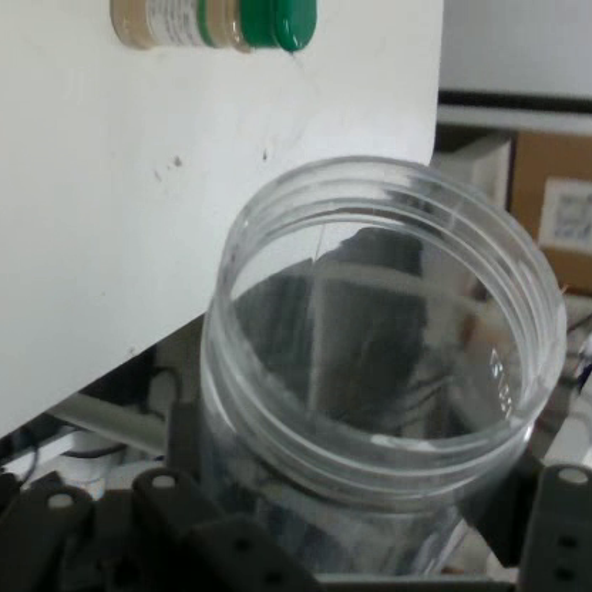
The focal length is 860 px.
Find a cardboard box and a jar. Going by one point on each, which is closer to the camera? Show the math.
Cardboard box: at (578, 199), depth ≈ 122.9 cm
Jar: at (242, 24), depth ≈ 40.4 cm
Compare the depths: 40.4 < 122.9
Answer: jar
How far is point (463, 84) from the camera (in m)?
1.059
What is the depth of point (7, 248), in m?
0.421
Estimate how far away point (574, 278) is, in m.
1.272
